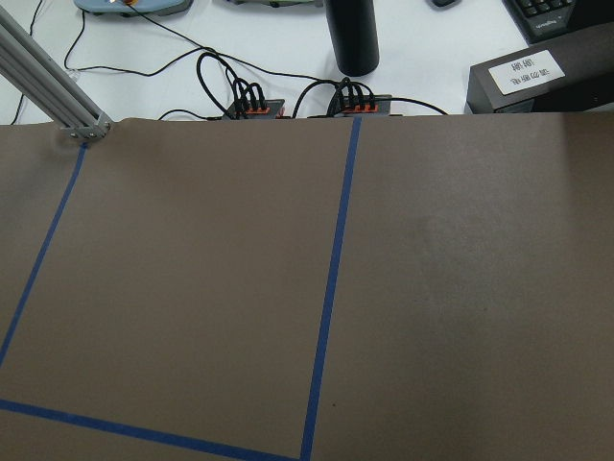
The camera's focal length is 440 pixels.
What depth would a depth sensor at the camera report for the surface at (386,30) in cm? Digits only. 75.6
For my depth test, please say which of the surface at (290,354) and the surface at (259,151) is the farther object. surface at (259,151)
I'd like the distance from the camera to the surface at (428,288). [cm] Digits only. 45.1
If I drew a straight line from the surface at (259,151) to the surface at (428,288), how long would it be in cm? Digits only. 27.6
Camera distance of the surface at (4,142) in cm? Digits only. 70.2
